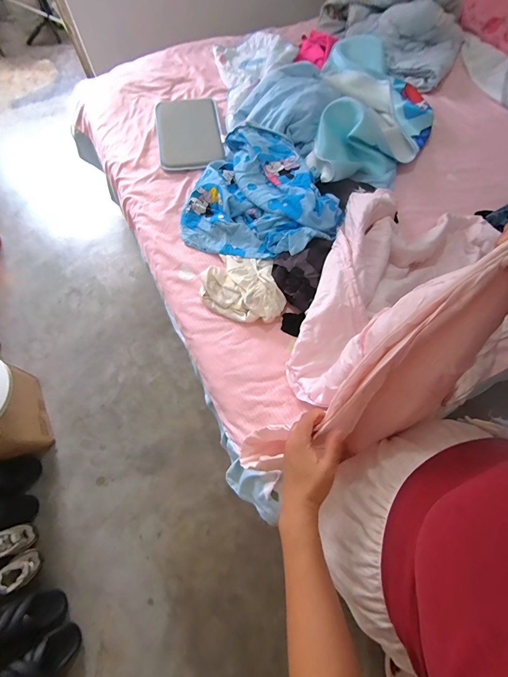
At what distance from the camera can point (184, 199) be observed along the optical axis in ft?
3.50

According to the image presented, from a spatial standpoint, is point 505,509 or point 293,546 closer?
point 505,509

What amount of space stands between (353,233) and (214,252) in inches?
16.16

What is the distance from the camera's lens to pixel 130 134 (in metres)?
1.23

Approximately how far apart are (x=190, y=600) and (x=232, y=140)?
1.54m

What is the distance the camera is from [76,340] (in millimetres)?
1472

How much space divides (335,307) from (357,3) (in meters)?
1.54

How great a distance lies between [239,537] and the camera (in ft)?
3.87

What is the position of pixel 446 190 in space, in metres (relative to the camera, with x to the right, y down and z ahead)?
(0.690, -0.531, 1.132)

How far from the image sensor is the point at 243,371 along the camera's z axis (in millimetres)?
844

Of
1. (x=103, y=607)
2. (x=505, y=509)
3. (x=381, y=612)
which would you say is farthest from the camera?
(x=103, y=607)

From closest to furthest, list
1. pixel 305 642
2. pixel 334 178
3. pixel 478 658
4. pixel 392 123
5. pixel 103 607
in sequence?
pixel 478 658 → pixel 305 642 → pixel 334 178 → pixel 103 607 → pixel 392 123

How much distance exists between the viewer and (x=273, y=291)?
0.87m

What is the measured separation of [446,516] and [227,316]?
72.1 centimetres

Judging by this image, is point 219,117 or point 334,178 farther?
point 219,117

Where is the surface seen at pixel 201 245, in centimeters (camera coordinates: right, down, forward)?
(-16.3, -28.9, 99.1)

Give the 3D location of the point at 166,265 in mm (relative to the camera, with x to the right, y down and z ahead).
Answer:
(-274, -231, 1006)

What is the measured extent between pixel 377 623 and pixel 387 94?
5.305 feet

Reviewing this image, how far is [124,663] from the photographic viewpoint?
1049 millimetres

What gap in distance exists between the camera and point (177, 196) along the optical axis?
1085 mm

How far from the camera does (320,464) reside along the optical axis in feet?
1.29

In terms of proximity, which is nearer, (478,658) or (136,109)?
(478,658)

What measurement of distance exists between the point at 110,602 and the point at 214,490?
48.6cm
